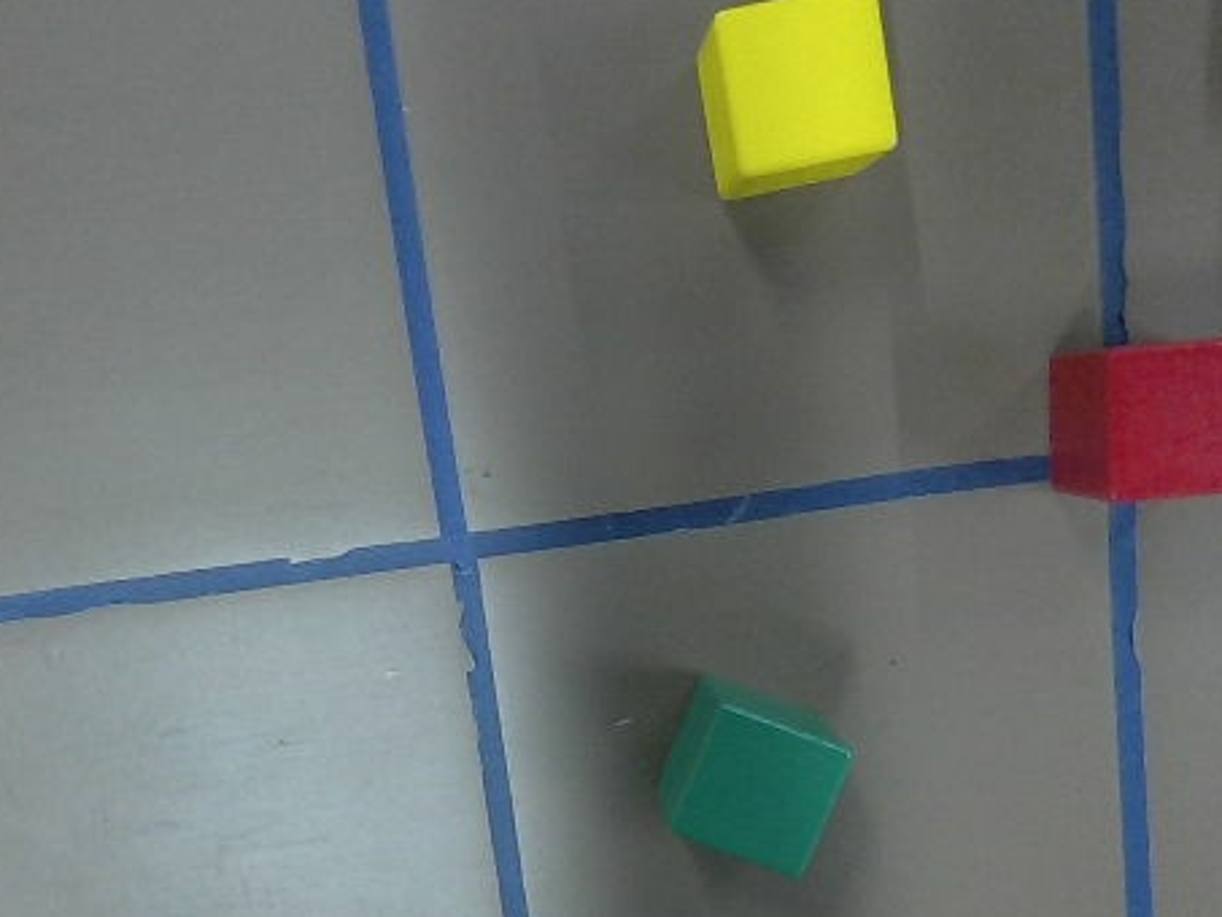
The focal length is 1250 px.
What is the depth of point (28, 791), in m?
0.48
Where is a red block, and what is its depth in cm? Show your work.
Location: (1150, 419)
Endpoints: (1150, 346), (1162, 497)
Apparent size = sqrt((1162 - 1150)^2 + (497 - 346)^2) = 151 px
Real size ≈ 4.8 cm
Depth = focal length * real size / apparent size = 1250 * 4.8 / 151 = 39.7 cm
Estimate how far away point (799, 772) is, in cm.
42.0
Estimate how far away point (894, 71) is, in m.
0.43
